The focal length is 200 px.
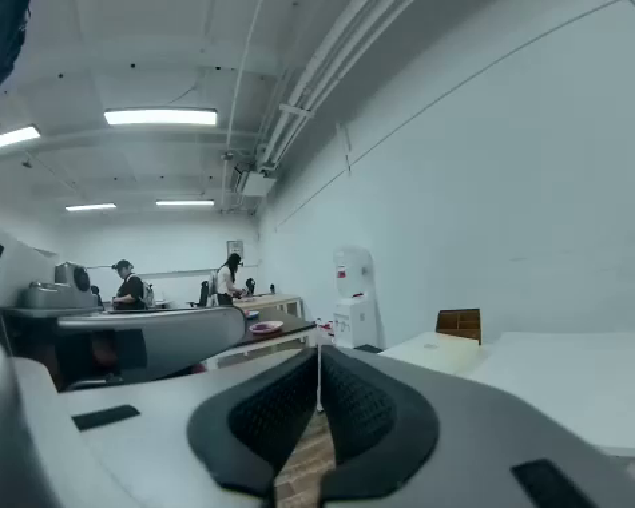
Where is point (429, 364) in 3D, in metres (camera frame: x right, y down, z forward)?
(0.355, 0.354, 0.556)

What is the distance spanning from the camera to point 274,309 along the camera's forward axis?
2.19 m

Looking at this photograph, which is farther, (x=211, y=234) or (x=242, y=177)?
(x=211, y=234)

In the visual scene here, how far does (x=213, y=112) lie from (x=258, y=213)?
3.77m

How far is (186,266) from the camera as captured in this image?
15.380ft

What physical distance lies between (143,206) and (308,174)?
14.631 ft

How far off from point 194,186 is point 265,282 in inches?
118.15

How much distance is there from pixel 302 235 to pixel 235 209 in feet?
10.45

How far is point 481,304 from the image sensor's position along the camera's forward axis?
972 millimetres

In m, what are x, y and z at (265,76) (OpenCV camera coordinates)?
(-0.679, -2.278, 2.048)

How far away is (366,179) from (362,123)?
560 mm

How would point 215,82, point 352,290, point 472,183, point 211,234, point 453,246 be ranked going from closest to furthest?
1. point 472,183
2. point 453,246
3. point 352,290
4. point 215,82
5. point 211,234

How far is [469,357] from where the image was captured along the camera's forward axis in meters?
0.54

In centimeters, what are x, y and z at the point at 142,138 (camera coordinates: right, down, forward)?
(-276.7, -178.8, 231.4)

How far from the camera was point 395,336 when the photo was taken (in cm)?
159.4

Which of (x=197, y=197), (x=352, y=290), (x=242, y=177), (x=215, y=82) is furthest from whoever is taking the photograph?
(x=197, y=197)

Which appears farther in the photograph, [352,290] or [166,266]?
[166,266]

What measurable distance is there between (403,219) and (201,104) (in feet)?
10.11

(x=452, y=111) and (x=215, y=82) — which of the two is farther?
(x=215, y=82)

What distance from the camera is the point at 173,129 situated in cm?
227.2

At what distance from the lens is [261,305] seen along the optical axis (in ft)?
9.41

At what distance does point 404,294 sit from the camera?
1.49 metres

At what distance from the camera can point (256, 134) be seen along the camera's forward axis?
2.88m
